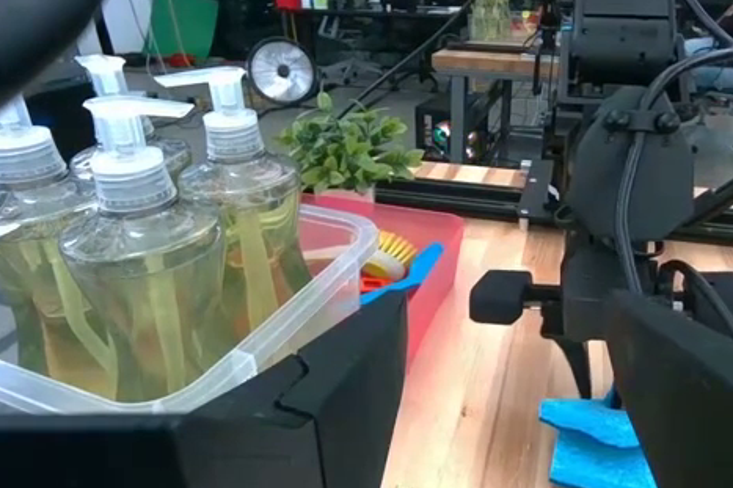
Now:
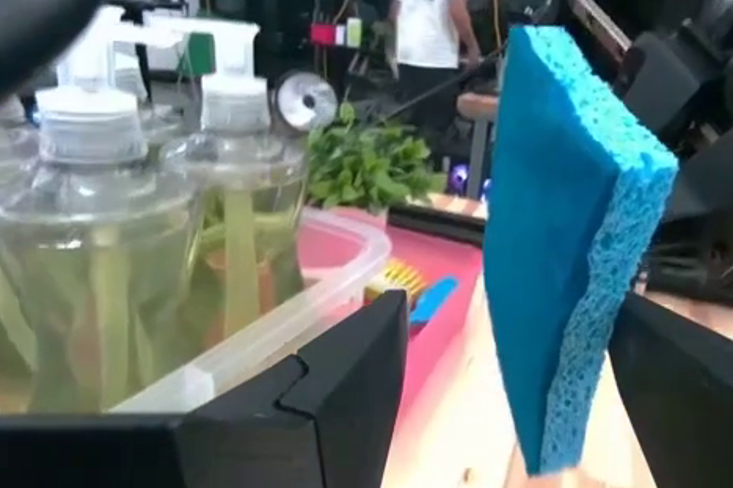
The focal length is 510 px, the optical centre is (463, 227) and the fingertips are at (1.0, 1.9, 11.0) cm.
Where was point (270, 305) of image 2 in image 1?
[285, 293]
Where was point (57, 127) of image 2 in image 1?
[107, 186]
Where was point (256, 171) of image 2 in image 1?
[259, 190]
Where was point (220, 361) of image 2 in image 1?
[256, 345]
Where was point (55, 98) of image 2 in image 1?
[102, 163]
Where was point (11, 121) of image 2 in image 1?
[59, 175]
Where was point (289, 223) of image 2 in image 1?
[289, 222]
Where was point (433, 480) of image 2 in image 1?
[437, 421]
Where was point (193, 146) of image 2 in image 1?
[204, 174]
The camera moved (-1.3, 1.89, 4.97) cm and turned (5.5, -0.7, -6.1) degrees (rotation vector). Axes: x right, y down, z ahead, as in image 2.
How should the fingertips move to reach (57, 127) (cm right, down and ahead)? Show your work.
Same point in image 1: (107, 186)
Lens distortion: small
With the camera's turn undone = (107, 186) rotated by (-5.5, 0.7, 6.1) degrees = (122, 198)
Shift in y = 198 - 127 = 71 px
Pixels from centre = 198 - 227 = -29 px
Depth = (focal length × move down - pixels from centre × move ahead) / shift = (510 × 1.89 - (-29) × 4.97) / 71 = (963.9 - (-144.13)) / 71 = 1108.03 / 71 = 15.6 cm
Right of the camera ≈ -12.6 cm
Down from the camera ≈ -3.1 cm
Offset = (right, down, depth) - fingertips = (-12.6, -3.1, 15.6) - (1.0, 1.9, 11.0) = (-13.6, -5.0, 4.6) cm
Between the fingers? no
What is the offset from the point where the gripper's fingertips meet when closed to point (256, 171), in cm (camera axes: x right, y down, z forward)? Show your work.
Same point in image 1: (259, 190)
Lens distortion: small
With the camera's turn undone = (259, 190) rotated by (-5.5, 0.7, 6.1) degrees = (269, 218)
Shift in y = 218 - 171 = 47 px
Pixels from centre = 218 - 227 = -9 px
Depth = (focal length × move down - pixels from centre × move ahead) / shift = (510 × 1.89 - (-9) × 4.97) / 47 = (963.9 - (-44.73)) / 47 = 1008.63 / 47 = 21.5 cm
Right of the camera = (x - centre x) × depth / focal length = (256 - 463) × 21.5 / 510 = -8.7 cm
Down from the camera = (y - centre y) × depth / focal length = (171 - 227) × 21.5 / 510 = -2.4 cm
Offset = (right, down, depth) - fingertips = (-8.7, -2.4, 21.5) - (1.0, 1.9, 11.0) = (-9.7, -4.3, 10.5) cm
Between the fingers? no
